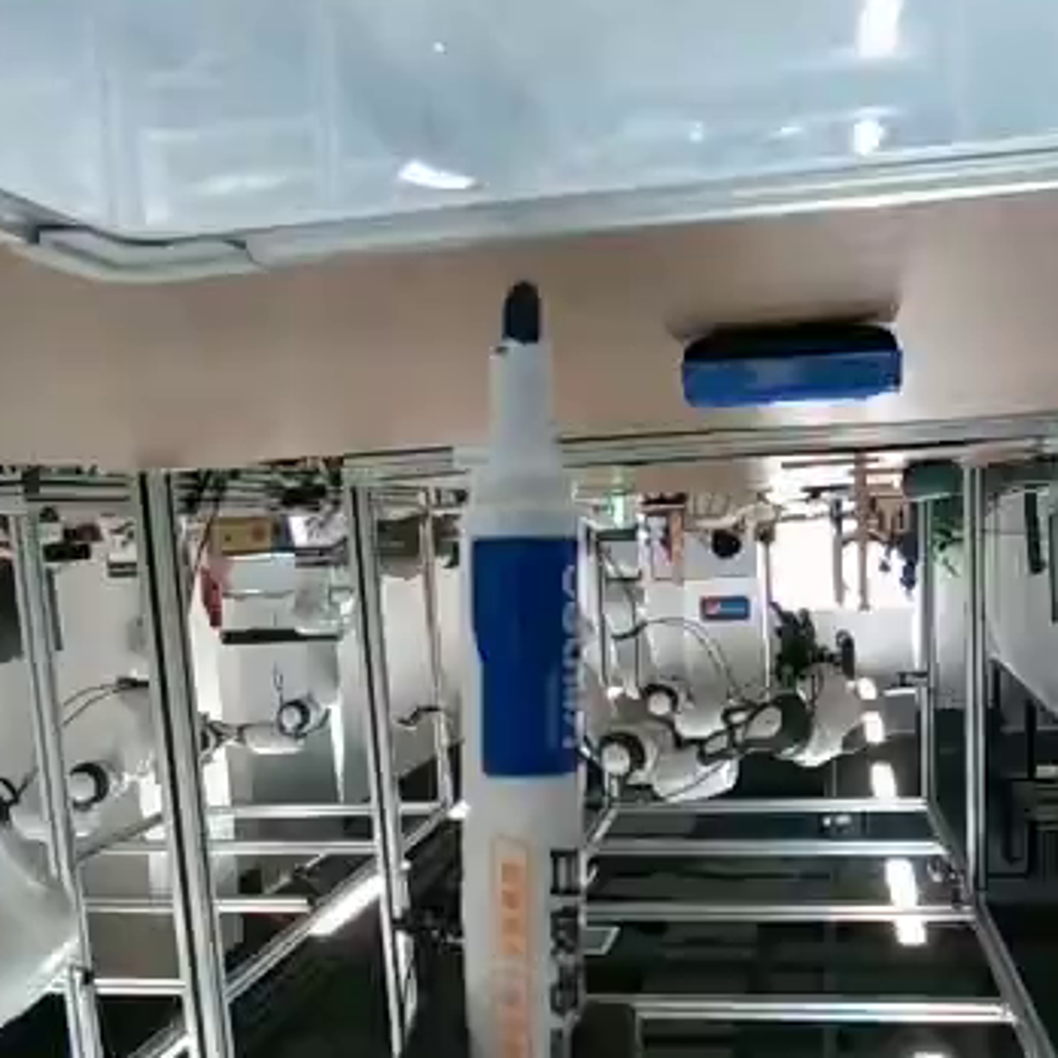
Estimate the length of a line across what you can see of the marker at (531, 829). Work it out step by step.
Actual size ≈ 1.3 cm
Edges: (464, 830), (583, 829)
Size in pixels = √((583 - 464)² + (830 - 829)²) = 119 px
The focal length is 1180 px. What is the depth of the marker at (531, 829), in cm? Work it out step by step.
Distance from the camera = focal length · actual size / size in pixels = 1180 · 1.3 / 119 = 12.9 cm
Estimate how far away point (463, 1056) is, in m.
0.138
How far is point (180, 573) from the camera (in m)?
1.701
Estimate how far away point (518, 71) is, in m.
0.206
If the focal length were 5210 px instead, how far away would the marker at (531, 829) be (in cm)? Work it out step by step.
Distance from the camera = focal length · actual size / size in pixels = 5210 · 1.3 / 119 = 56.9 cm
